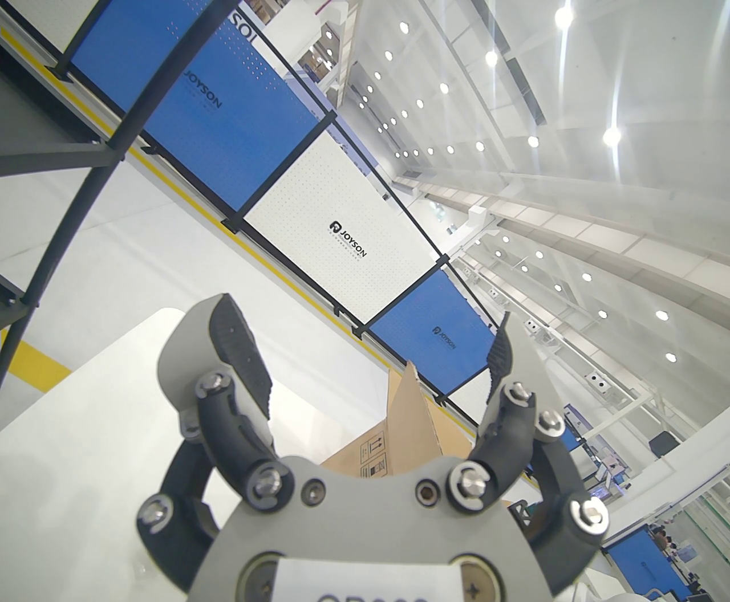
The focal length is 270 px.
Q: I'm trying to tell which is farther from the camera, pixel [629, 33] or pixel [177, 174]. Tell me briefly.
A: Between pixel [629, 33] and pixel [177, 174], the object deeper in the scene is pixel [629, 33].
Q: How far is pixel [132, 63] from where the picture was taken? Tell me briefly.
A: The camera sees pixel [132, 63] at a depth of 1.54 metres.
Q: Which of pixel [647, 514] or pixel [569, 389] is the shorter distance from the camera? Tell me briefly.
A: Of pixel [647, 514] and pixel [569, 389], the camera is closer to pixel [647, 514].
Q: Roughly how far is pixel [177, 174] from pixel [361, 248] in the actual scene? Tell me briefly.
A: The 3D distance between pixel [177, 174] and pixel [361, 248] comes to 1.53 metres.
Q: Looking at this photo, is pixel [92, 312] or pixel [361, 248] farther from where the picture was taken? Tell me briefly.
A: Comparing how far pixel [92, 312] and pixel [361, 248] are from the camera, the farther is pixel [361, 248].
